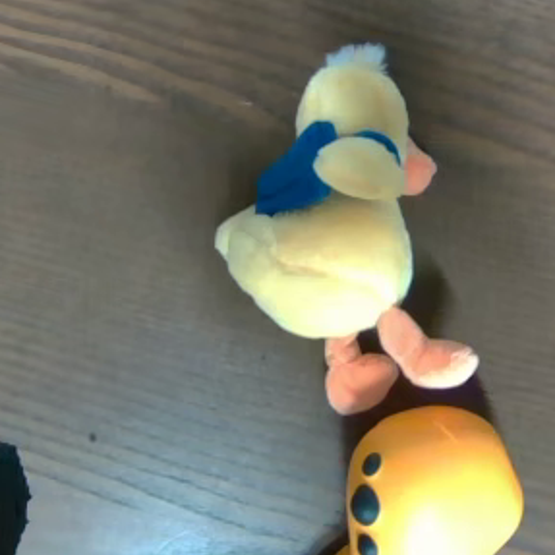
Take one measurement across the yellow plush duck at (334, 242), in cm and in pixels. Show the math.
Physical size ~ 12.8 cm
Opposite edges: (299, 109), (377, 401)
Size in pixels = sqrt((377 - 299)**2 + (401 - 109)**2) = 302 px
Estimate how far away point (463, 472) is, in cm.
22.3
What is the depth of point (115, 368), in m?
0.278
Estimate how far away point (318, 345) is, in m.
0.285
